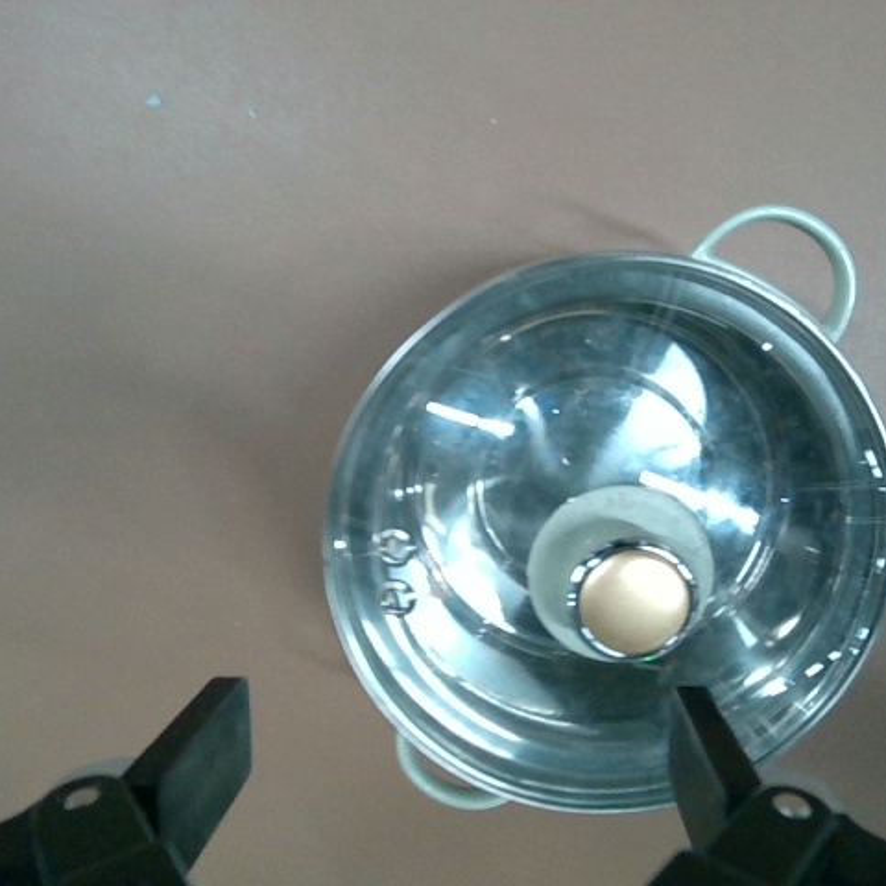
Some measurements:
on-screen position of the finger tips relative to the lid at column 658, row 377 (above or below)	below
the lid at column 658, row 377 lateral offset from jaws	right: 3.5 inches
